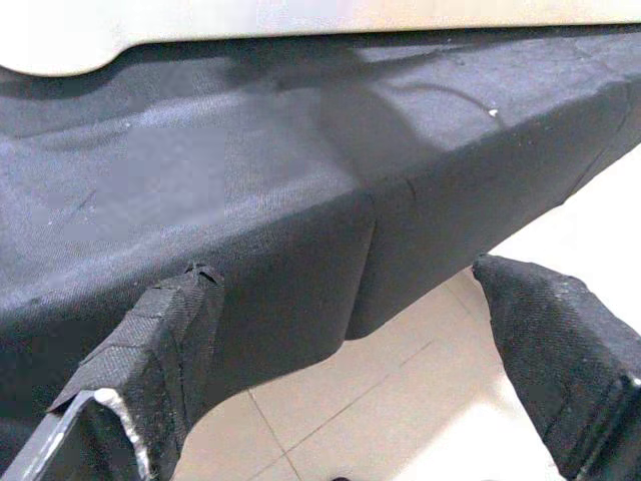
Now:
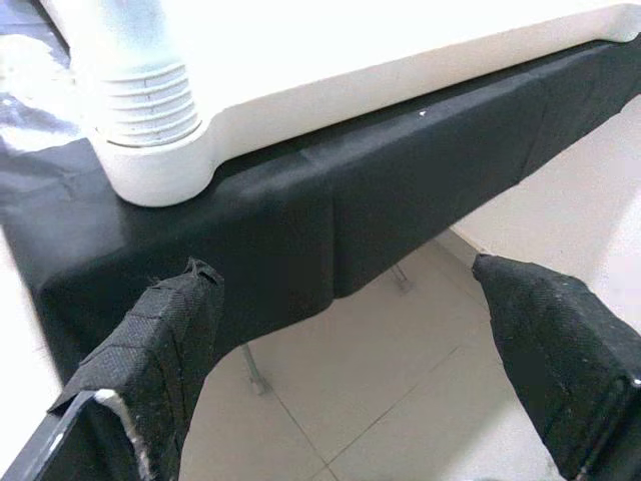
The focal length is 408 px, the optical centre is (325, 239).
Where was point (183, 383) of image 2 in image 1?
on the gripper
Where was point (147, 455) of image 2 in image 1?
on the gripper
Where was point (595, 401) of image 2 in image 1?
on the gripper
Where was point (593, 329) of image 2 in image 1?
on the gripper
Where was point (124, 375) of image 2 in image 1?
on the gripper
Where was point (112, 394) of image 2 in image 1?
on the gripper
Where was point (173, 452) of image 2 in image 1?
on the gripper
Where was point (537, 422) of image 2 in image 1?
on the gripper
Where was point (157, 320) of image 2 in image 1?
on the gripper
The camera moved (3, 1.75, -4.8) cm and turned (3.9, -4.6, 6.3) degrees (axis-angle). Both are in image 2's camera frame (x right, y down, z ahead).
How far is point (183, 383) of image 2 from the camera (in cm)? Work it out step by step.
Match in image 1: it moves with the camera, so can't triangulate
Estimated depth ≈ 7.6 cm
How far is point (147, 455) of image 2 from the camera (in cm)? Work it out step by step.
Match in image 1: it moves with the camera, so can't triangulate
Estimated depth ≈ 6.5 cm
